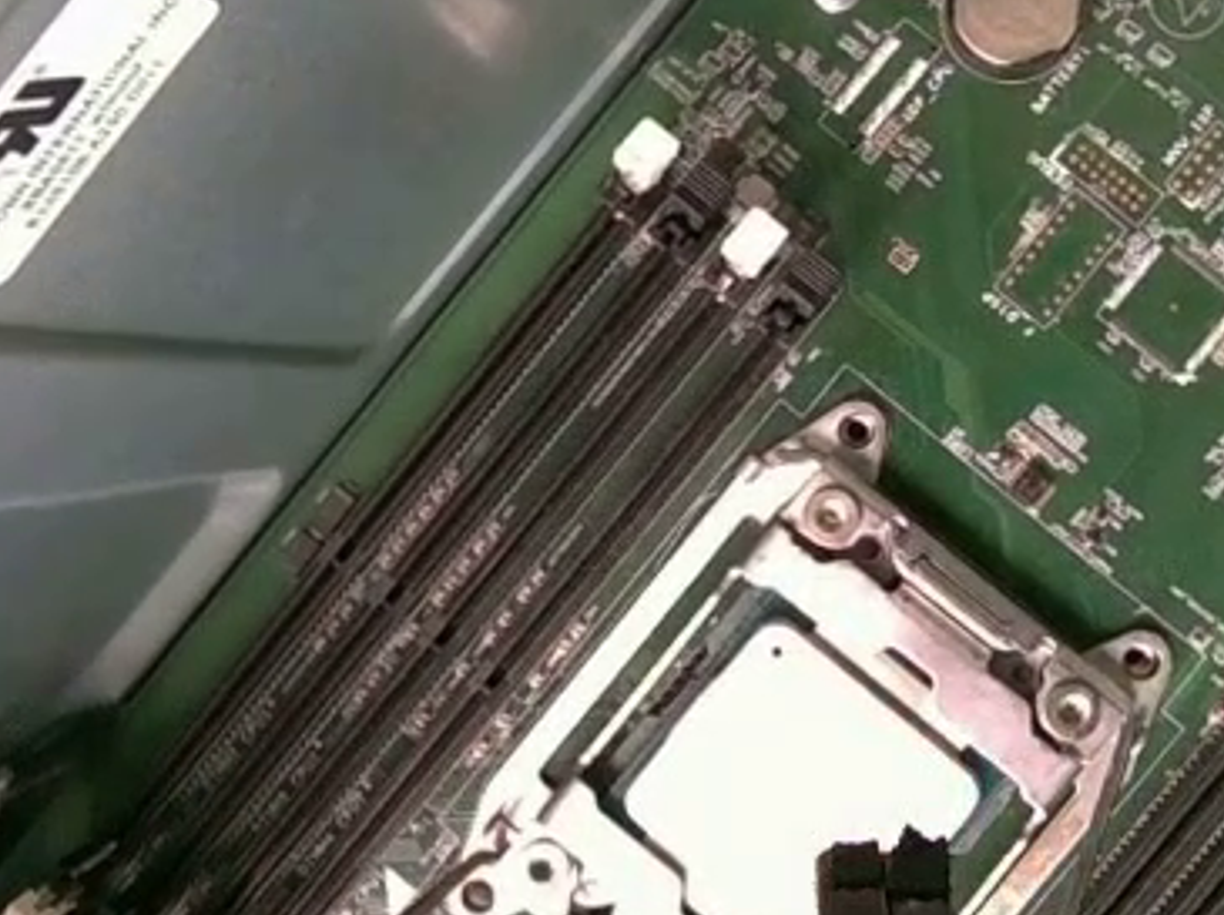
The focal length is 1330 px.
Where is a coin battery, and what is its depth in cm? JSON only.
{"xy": [1014, 5], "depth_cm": 20.1}
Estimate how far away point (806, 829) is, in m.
0.20
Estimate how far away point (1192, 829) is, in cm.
19.7
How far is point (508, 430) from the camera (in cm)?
20.6
